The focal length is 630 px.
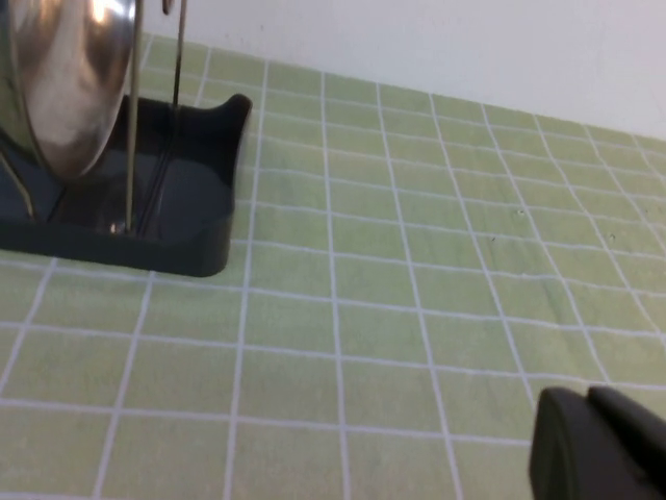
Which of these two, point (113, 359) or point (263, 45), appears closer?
point (113, 359)

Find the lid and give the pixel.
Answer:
(68, 73)

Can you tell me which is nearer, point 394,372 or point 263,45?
point 394,372

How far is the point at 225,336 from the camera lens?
0.318 meters

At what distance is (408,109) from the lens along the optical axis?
53.5 centimetres

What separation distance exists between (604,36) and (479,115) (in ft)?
0.390

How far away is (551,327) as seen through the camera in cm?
38.3

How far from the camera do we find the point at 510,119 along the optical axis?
1.866ft

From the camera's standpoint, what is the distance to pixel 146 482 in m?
0.257

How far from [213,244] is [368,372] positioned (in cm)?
10.6

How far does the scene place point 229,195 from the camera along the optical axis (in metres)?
0.402

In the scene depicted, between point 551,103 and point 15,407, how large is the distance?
501 millimetres

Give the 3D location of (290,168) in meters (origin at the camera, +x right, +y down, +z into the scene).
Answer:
(-0.028, -0.066, 0.434)

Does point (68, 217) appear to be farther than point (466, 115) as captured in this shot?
No

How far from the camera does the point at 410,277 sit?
384 mm

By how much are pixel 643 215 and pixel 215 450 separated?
1.298 ft

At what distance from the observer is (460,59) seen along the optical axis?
1.803 ft

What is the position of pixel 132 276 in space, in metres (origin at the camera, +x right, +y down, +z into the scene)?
(-0.103, 0.007, 0.331)
